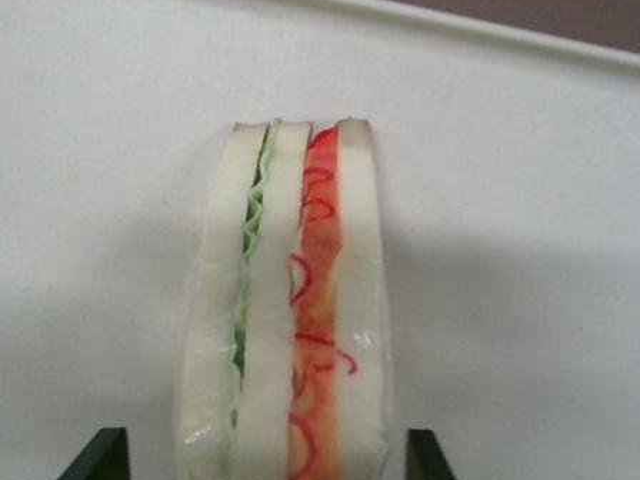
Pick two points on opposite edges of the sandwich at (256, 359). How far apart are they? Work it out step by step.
Physical span ≈ 5.1 cm
Edge pixels: (182, 356), (391, 365)
Apparent span = √((391 − 182)² + (365 − 356)²) = 209 px
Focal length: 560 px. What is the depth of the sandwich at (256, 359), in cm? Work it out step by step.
Depth = focal length × physical span / apparent span = 560 × 5.1 / 209 = 13.7 cm
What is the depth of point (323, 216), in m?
0.156
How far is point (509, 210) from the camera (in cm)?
19.7
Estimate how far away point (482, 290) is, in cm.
20.3
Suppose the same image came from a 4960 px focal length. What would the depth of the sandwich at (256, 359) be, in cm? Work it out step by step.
Depth = focal length × physical span / apparent span = 4960 × 5.1 / 209 = 121.0 cm
